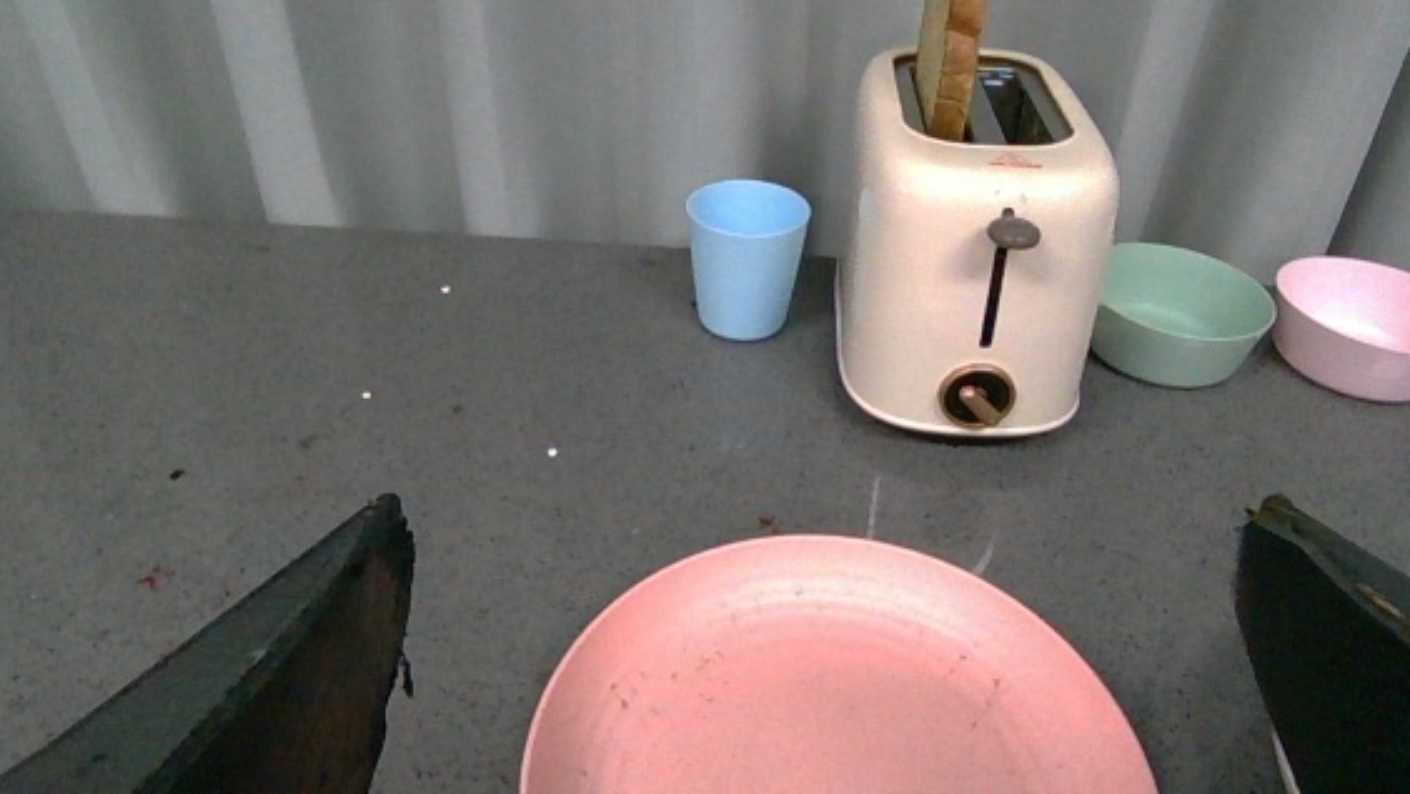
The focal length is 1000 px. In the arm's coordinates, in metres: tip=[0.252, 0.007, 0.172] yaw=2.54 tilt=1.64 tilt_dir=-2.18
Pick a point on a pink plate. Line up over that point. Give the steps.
Pink plate: pixel (845, 735)
Going straight down, the gripper lands: below the image
Error right in the image ~ 0.045 m
Error up in the image ~ 0.207 m
Image right, in the arm's axes = (cos(yaw), sin(yaw)) = (cos(2.54), sin(2.54)) = (-0.824, 0.566)
Image up, in the arm's axes = (-sin(yaw), cos(yaw)) = (-0.566, -0.824)
Move = error right * image right + error up * image up = 0.045 * (-0.824, 0.566) + 0.207 * (-0.566, -0.824) = (-0.154, -0.145) m
New position = tip + move = (0.252, 0.007) + (-0.154, -0.145) = (0.098, -0.138) m
Distance to move = sqrt((-0.154)**2 + (-0.145)**2) = 0.212 m
Lined up to begin with (within 0.02 m)? 0.212 >= 0.02, so no
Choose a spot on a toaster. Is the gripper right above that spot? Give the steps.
Toaster: pixel (980, 271)
Going straight down, the gripper lands: below the image
Error right in the image ~ 0.121 m
Error up in the image ~ 0.375 m
Image right, in the arm's axes = (cos(yaw), sin(yaw)) = (cos(2.54), sin(2.54)) = (-0.824, 0.566)
Image up, in the arm's axes = (-sin(yaw), cos(yaw)) = (-0.566, -0.824)
Move = error right * image right + error up * image up = 0.121 * (-0.824, 0.566) + 0.375 * (-0.566, -0.824) = (-0.312, -0.241) m
New position = tip + move = (0.252, 0.007) + (-0.312, -0.241) = (-0.060, -0.234) m
Distance to move = sqrt((-0.312)**2 + (-0.241)**2) = 0.394 m
Lined up (within 0.02 m)? 0.394 >= 0.02, so no
